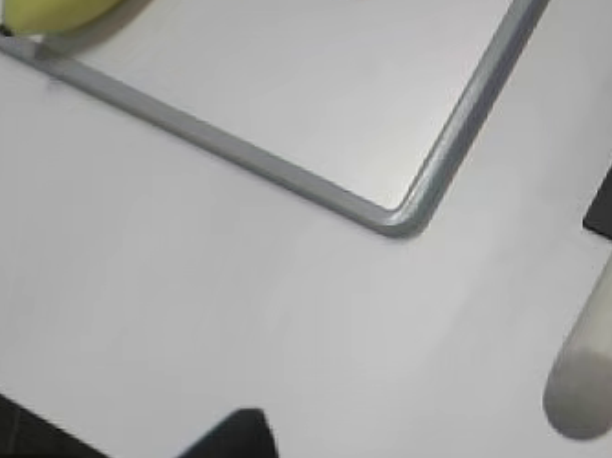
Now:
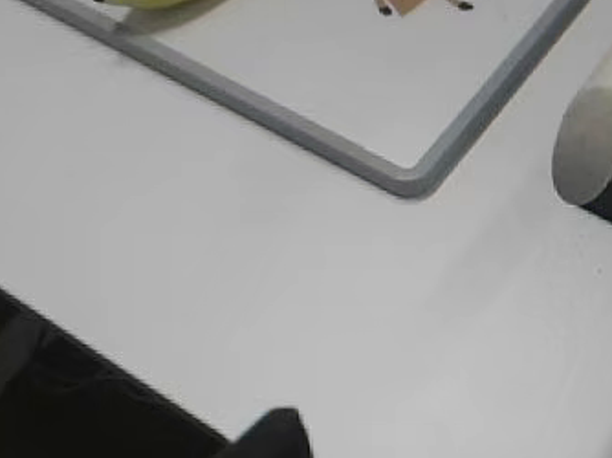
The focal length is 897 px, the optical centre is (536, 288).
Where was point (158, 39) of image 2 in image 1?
[86, 62]
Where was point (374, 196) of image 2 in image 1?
[361, 242]
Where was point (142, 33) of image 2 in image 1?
[67, 56]
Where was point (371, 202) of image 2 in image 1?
[358, 250]
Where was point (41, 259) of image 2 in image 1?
[23, 356]
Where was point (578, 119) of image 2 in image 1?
[569, 376]
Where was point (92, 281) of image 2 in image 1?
[81, 377]
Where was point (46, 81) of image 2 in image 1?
out of view
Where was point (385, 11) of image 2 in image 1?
out of view
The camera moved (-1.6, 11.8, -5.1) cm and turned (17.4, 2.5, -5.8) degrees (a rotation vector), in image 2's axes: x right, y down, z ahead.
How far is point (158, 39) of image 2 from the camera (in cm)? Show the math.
Same point in image 1: (86, 62)
Lens distortion: small
With the camera's turn undone = (86, 62) rotated by (-17.4, -2.5, 5.8) degrees = (65, 291)
Disparity in y = 291 - 39 = 252 px
Pixels from centre = 291 - 288 = 3 px
Depth = (focal length · move down - pixels from centre · move ahead) / disparity = (897 · 11.8 - 3 · (-5.1)) / 252 = (10584.6 - (-15.3)) / 252 = 10599.9 / 252 = 42.1 cm
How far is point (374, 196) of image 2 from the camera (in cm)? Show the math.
Same point in image 1: (361, 242)
Lens distortion: small
With the camera's turn undone = (361, 242) rotated by (-17.4, -2.5, 5.8) degrees = (306, 499)
Disparity in y = 499 - 196 = 303 px
Pixels from centre = 499 - 288 = 211 px
Depth = (focal length · move down - pixels from centre · move ahead) / disparity = (897 · 11.8 - 211 · (-5.1)) / 303 = (10584.6 - (-1076.1)) / 303 = 11660.7 / 303 = 38.5 cm
